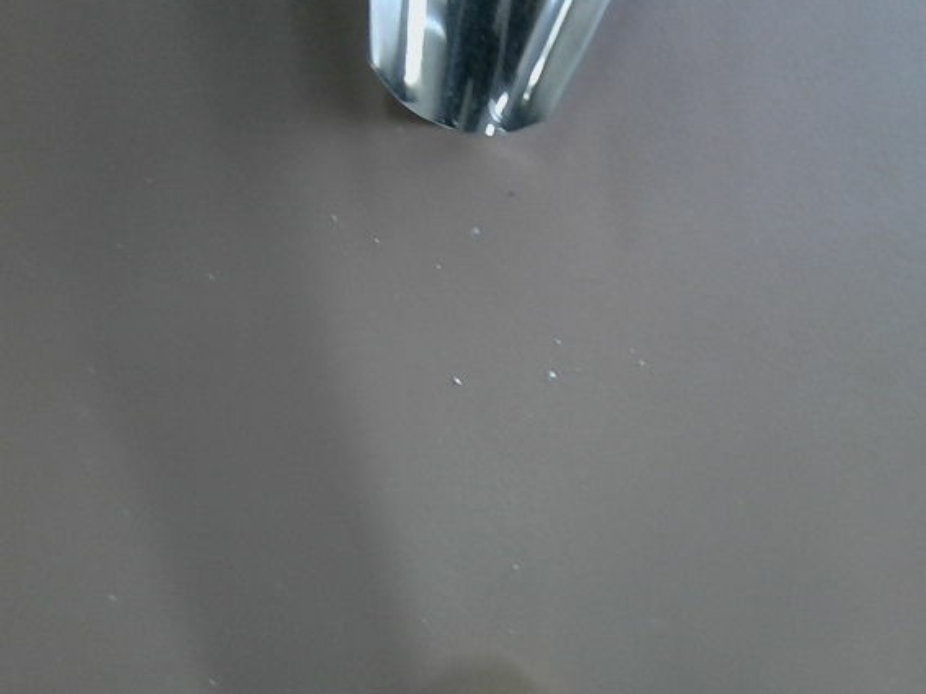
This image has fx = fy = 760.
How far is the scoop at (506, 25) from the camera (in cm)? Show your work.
Real span ~ 8.6 cm
Opposite edges: (370, 25), (596, 25)
Span in the image = 596 - 370 = 226 px
Depth = focal length * real span / span in the image = 760 * 8.6 / 226 = 28.9 cm
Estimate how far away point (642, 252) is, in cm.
31.1
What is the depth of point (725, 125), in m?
0.304
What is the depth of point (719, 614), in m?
0.342
